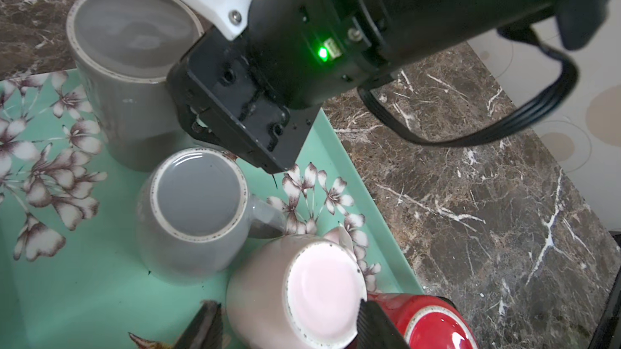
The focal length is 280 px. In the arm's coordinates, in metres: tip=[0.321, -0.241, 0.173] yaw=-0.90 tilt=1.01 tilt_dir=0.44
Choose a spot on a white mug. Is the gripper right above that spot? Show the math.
White mug: at (297, 289)
Spot straight below the gripper: (221, 318)
Offset right in the image ≈ 0.024 m
Offset up in the image ≈ 0.013 m
Image right, in the arm's axes = (cos(yaw), sin(yaw)) = (cos(-0.90), sin(-0.90)) = (0.622, -0.783)
Image up, in the arm's axes = (-sin(yaw), cos(yaw)) = (0.783, 0.622)
Move = offset right × image right + offset up × image up = 0.024 × (0.622, -0.783) + 0.013 × (0.783, 0.622) = (0.025, -0.011) m
Goal = tip + move = (0.321, -0.241) + (0.025, -0.011) = (0.346, -0.252) m
Distance to move = √(0.025² + (-0.011)²) = 0.027 m
Lined up (within 0.02 m)? 0.027 ≥ 0.02, so no
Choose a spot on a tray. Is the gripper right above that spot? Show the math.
Tray: at (67, 287)
Spot straight below the gripper: (221, 318)
Offset right in the image ≈ -0.110 m
Offset up in the image ≈ 0.019 m
Image right, in the arm's axes = (cos(yaw), sin(yaw)) = (cos(-0.90), sin(-0.90)) = (0.622, -0.783)
Image up, in the arm's axes = (-sin(yaw), cos(yaw)) = (0.783, 0.622)
Move = offset right × image right + offset up × image up = -0.110 × (0.622, -0.783) + 0.019 × (0.783, 0.622) = (-0.054, 0.098) m
Goal = tip + move = (0.321, -0.241) + (-0.054, 0.098) = (0.267, -0.143) m
Distance to move = √((-0.054)² + 0.098²) = 0.112 m
Lined up (within 0.02 m)? 0.112 ≥ 0.02, so no
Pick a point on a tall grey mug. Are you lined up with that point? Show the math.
Tall grey mug: at (132, 29)
Spot straight below the gripper: (221, 318)
Offset right in the image ≈ -0.087 m
Offset up in the image ≈ 0.144 m
Image right, in the arm's axes = (cos(yaw), sin(yaw)) = (cos(-0.90), sin(-0.90)) = (0.622, -0.783)
Image up, in the arm's axes = (-sin(yaw), cos(yaw)) = (0.783, 0.622)
Move = offset right × image right + offset up × image up = -0.087 × (0.622, -0.783) + 0.144 × (0.783, 0.622) = (0.059, 0.158) m
Goal = tip + move = (0.321, -0.241) + (0.059, 0.158) = (0.380, -0.083) m
Distance to move = √(0.059² + 0.158²) = 0.169 m
Lined up (within 0.02 m)? 0.169 ≥ 0.02, so no
